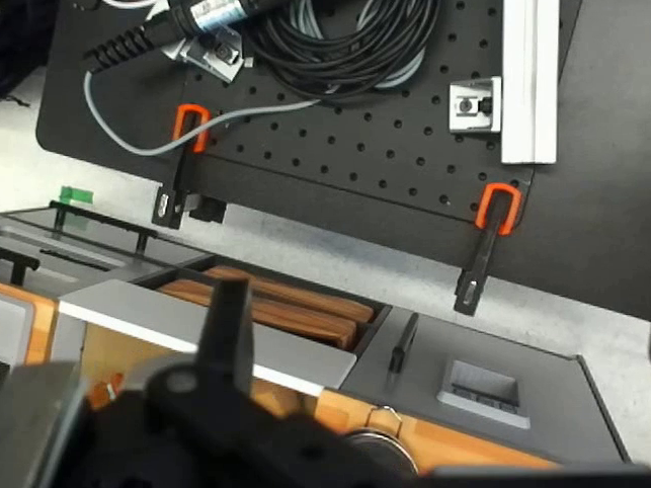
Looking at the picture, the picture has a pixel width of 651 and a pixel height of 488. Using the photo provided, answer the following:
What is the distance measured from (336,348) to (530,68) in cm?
55.7

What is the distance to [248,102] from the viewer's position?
62.7 centimetres

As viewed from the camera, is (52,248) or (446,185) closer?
(446,185)

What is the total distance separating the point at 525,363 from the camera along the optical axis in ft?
3.74

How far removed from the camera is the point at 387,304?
130.7 centimetres

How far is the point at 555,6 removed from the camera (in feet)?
1.76

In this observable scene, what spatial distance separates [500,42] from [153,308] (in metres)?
0.54

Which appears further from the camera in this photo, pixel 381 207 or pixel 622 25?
pixel 381 207

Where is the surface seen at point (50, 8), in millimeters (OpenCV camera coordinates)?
(-470, -403, 1268)

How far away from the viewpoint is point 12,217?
4.035 ft

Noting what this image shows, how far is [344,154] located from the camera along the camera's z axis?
0.61m

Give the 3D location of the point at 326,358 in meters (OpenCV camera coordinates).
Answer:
(0.001, 0.137, 0.888)

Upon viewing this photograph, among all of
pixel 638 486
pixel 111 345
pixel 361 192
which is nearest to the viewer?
pixel 638 486

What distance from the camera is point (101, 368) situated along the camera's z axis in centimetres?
92.6

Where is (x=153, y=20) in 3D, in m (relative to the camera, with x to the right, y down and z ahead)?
(-0.133, -0.173, 0.572)

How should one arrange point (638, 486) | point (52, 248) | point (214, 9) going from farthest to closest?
point (52, 248)
point (214, 9)
point (638, 486)

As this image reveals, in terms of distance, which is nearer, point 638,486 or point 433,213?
point 638,486

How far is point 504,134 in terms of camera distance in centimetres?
55.2

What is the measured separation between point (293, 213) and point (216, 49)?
15.1cm

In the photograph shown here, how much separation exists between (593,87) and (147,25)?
347mm

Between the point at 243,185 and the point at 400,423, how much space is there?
30.0 centimetres

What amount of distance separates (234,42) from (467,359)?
0.63 m

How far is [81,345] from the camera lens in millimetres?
926
